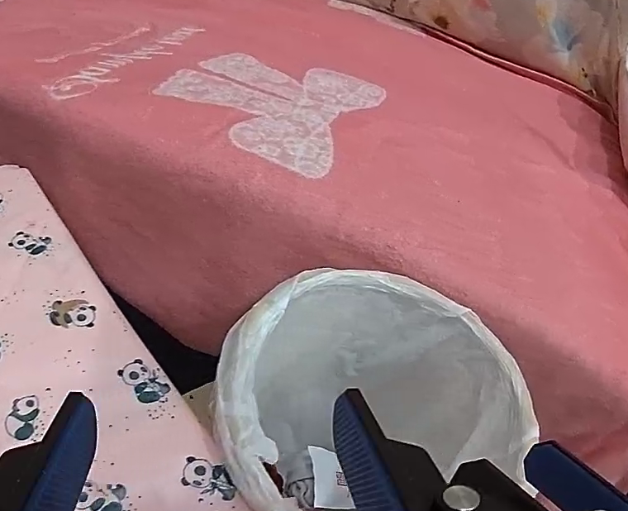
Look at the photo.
Distance between the white-lined trash bin at <379, 380> and the pink blanket at <287, 140> please
Answer:
0.250 m
how far apart point <251, 379> and point <37, 363>
Answer:
0.144 m
Can you tell how far the pink blanket at <287, 140> is from the camera?
Answer:
0.494 m
For this photo, is point <107, 297> or the white-lined trash bin at <379, 380> closer to the camera?
Answer:
point <107, 297>
I'd like the distance from the camera to point <102, 215>.
Answer:
0.521 m
